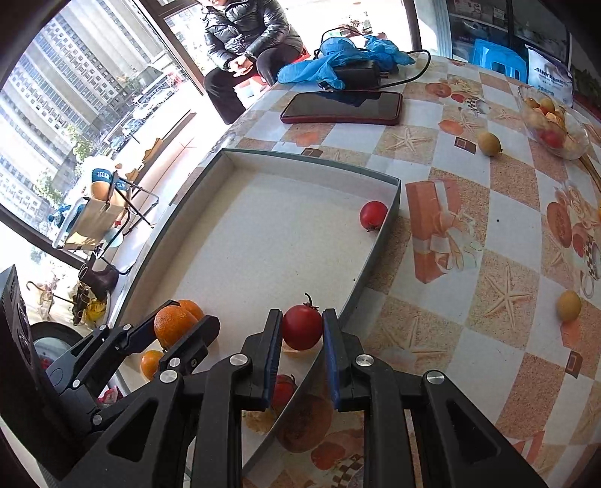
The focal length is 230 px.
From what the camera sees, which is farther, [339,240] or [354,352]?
[339,240]

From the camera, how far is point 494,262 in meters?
0.136

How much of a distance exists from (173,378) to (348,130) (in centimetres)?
27.9

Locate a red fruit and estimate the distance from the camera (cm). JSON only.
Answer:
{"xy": [302, 327], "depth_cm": 10.7}

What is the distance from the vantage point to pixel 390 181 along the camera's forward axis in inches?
6.16

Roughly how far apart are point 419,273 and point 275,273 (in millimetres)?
114

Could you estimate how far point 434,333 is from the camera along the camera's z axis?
13.5cm

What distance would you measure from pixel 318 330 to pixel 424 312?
0.277 ft

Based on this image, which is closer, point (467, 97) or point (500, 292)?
point (500, 292)

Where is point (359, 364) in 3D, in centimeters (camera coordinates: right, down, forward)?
(2.0, 3.8, 7.4)

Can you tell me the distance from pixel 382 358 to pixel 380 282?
55 mm

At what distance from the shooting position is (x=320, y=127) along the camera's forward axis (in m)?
0.258

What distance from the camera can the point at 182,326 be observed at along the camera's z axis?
14.2 centimetres

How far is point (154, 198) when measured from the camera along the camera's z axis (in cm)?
132.7

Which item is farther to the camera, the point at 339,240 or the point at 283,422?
the point at 339,240

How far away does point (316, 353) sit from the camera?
15.4cm

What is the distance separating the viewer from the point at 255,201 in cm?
23.2

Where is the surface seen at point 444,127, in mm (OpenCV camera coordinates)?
(162, -147, 199)
